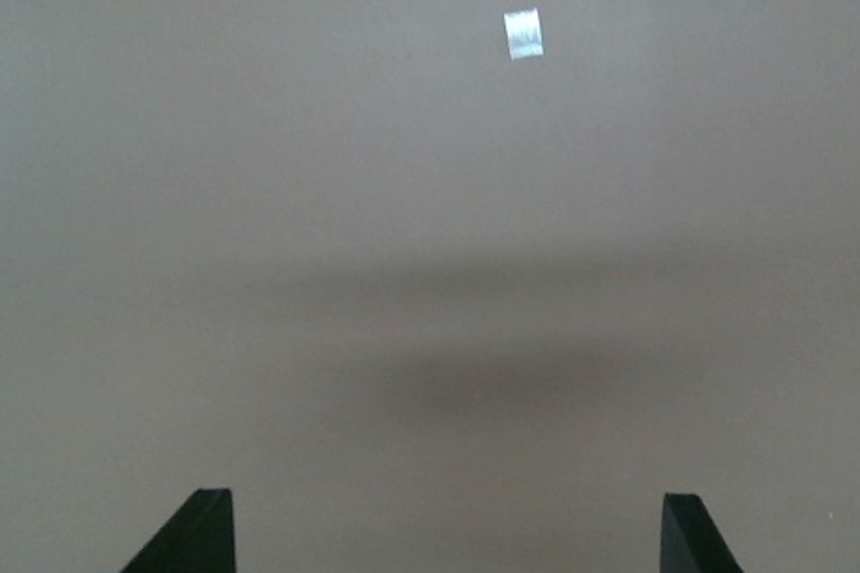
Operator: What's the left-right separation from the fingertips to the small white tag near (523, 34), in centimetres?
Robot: Just about 3 cm to the right.
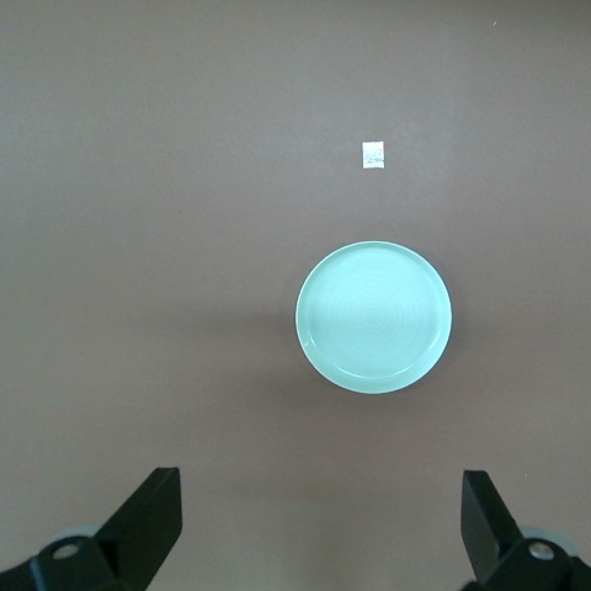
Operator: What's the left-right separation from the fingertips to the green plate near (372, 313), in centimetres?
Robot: Just about 3 cm to the right.
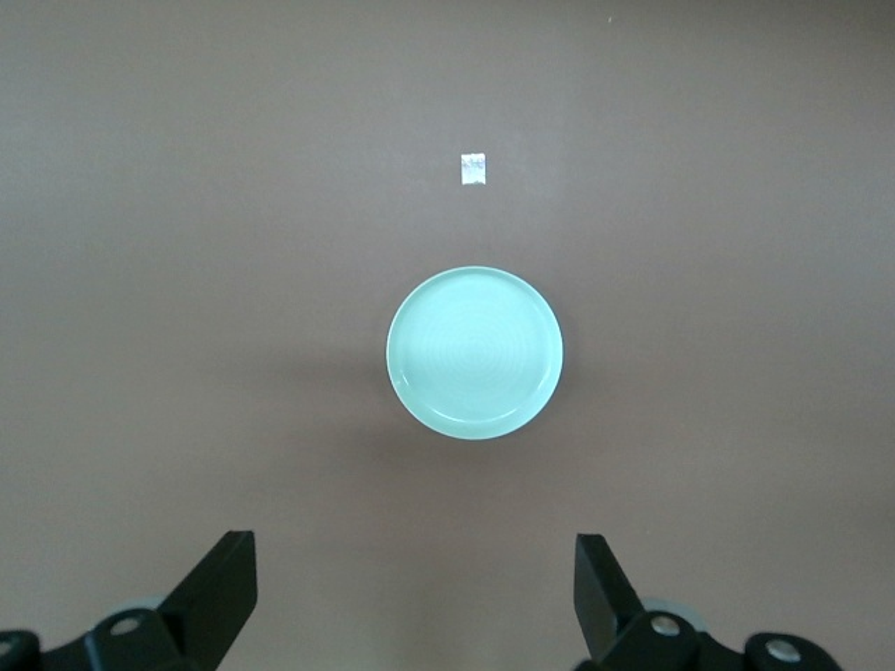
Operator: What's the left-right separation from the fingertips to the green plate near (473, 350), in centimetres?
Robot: Just about 3 cm to the right.
